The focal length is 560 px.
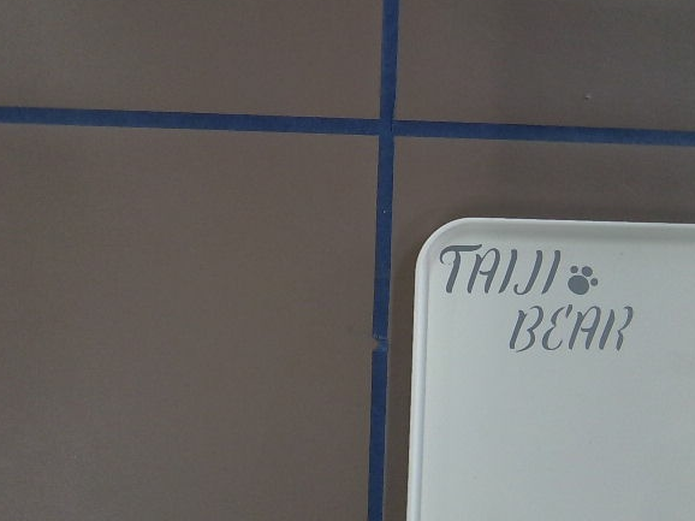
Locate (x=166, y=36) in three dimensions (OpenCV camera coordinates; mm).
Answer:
(-109, -135, 335)

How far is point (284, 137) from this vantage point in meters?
0.344

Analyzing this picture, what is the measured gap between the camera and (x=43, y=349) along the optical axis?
34.2cm

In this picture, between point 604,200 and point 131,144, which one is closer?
point 131,144

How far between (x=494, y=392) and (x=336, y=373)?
10.3cm

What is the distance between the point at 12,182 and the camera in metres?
0.334

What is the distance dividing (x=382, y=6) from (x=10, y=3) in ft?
0.729

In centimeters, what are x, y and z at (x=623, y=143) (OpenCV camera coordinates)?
(17.6, -7.5, 36.1)

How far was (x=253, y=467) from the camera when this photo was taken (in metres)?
0.358

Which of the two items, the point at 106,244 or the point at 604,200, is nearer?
the point at 106,244

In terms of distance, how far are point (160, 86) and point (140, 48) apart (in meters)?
0.025

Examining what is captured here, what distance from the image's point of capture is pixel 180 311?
13.66 inches

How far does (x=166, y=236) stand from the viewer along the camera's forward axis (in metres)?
0.343

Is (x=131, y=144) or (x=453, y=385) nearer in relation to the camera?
(x=131, y=144)

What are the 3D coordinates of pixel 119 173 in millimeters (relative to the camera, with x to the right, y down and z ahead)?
(-139, -53, 338)

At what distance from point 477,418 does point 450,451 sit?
0.093 ft

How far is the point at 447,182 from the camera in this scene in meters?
0.354

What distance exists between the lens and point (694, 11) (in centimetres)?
35.9

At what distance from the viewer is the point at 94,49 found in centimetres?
33.2

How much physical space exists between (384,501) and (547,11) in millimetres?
329

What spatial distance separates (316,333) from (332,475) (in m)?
0.094
